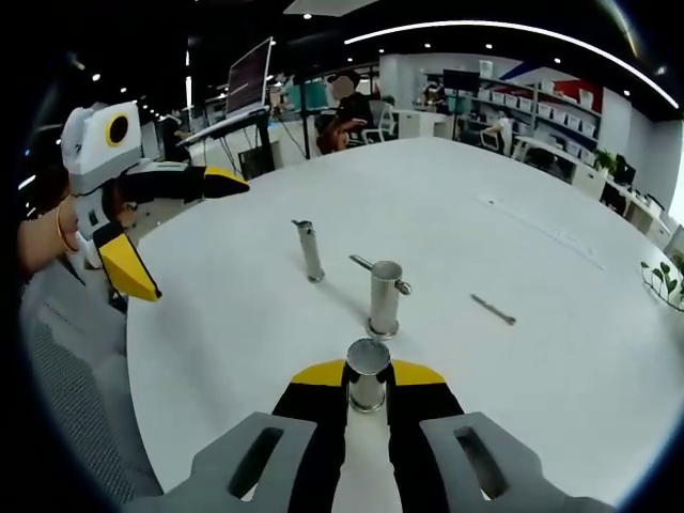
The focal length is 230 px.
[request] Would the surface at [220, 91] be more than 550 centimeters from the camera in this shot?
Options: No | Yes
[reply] No
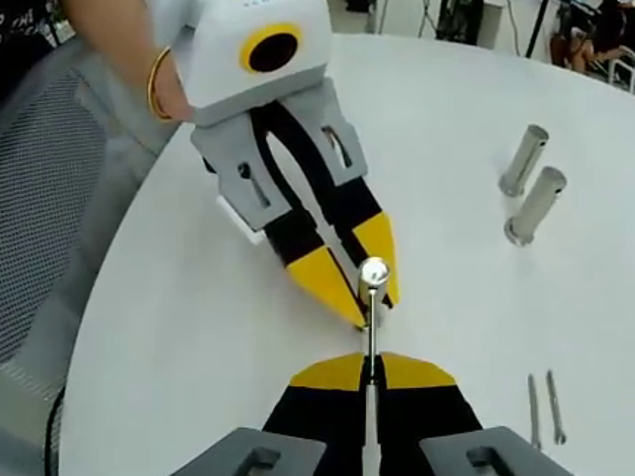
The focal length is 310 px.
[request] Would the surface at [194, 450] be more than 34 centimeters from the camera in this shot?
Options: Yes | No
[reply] No
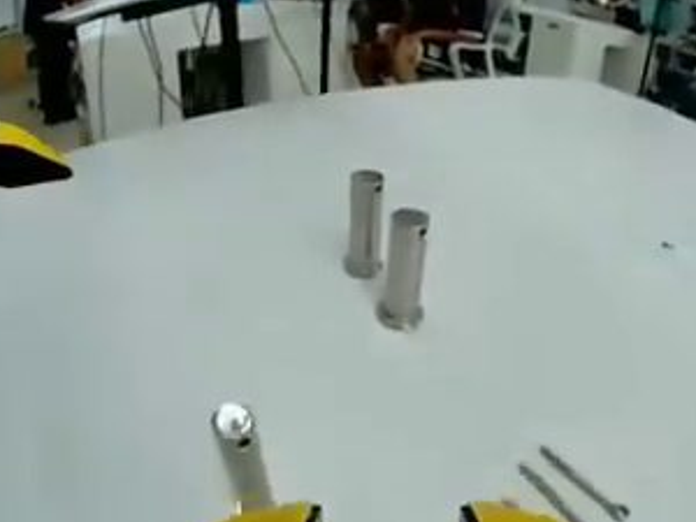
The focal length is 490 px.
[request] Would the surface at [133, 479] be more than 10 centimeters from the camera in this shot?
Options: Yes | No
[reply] Yes
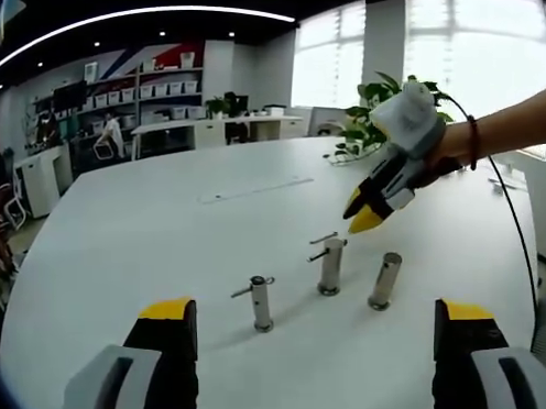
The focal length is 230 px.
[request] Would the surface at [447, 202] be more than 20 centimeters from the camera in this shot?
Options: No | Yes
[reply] Yes
